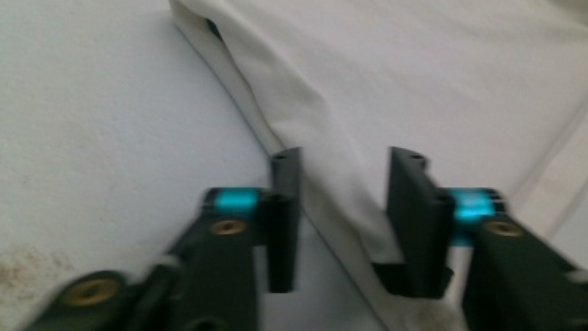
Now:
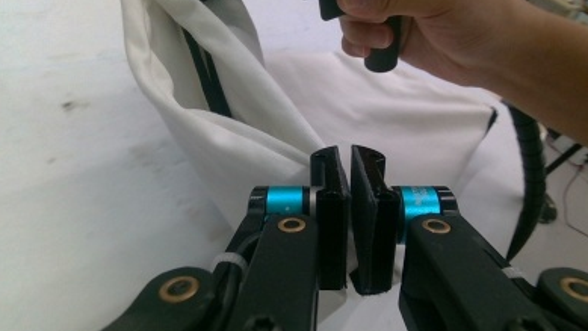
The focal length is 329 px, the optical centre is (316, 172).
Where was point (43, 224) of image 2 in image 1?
[227, 123]
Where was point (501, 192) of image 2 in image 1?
out of view
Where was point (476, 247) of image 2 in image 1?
on the gripper
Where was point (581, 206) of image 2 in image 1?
out of view
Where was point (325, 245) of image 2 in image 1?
on the gripper
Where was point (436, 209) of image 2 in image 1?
on the gripper
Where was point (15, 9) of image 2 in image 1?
out of view
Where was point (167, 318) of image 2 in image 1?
on the gripper
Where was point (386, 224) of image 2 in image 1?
on the gripper
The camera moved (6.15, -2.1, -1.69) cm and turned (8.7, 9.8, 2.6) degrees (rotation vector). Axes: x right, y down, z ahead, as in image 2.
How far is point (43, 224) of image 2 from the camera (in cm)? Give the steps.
In image 1: (227, 123)
Lens distortion: small
Corrected for the turn = (227, 123) rotated by (-8.7, -9.8, -2.6) degrees = (163, 178)
Parallax in x = 163 - 43 = 120 px
Pixels from centre = 163 - 316 = -153 px
Depth = (focal length × move right - pixels from centre × move ahead) / parallax = (329 × 6.15 - (-153) × (-1.69)) / 120 = (2023.35 - 258.57) / 120 = 1764.78 / 120 = 14.7 cm
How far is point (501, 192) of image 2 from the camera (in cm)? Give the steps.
In image 1: out of view, so can't triangulate
Estimated depth ≈ 30.7 cm
